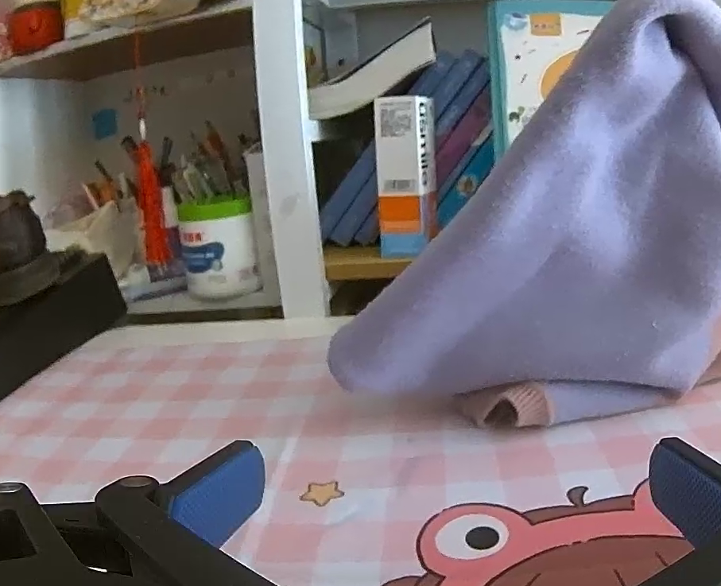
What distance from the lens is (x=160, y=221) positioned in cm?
57.0

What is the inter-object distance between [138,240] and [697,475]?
0.702 meters

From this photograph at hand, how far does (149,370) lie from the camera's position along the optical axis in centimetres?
44.2

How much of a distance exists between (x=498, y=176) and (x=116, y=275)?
0.537 meters

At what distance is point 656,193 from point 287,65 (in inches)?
13.12

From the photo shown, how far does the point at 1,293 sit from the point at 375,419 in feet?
1.196

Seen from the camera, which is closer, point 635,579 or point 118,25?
point 635,579

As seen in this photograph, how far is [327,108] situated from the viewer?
1.694ft

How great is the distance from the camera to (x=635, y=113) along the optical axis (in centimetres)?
23.8

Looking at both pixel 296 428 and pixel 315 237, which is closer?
pixel 296 428

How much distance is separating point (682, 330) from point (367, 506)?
0.590 feet

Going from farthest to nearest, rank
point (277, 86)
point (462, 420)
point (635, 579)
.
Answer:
1. point (277, 86)
2. point (462, 420)
3. point (635, 579)

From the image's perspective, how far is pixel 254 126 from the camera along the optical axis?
2.552ft

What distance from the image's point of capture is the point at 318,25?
67.1 cm

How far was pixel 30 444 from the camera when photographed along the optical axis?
1.093 feet

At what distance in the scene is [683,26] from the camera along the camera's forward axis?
20.9 centimetres

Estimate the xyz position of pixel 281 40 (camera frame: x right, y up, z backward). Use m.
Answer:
(-0.073, 0.212, -0.471)

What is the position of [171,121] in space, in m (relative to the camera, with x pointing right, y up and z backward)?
(-0.281, 0.246, -0.811)

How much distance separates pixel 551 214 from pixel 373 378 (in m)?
0.116

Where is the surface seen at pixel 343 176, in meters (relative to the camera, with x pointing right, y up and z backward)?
(-0.018, 0.115, -0.588)

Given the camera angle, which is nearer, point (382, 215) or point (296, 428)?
point (296, 428)

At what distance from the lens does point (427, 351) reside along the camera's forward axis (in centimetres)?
28.1

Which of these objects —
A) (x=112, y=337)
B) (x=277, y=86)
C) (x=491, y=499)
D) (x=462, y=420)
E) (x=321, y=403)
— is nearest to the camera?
(x=491, y=499)
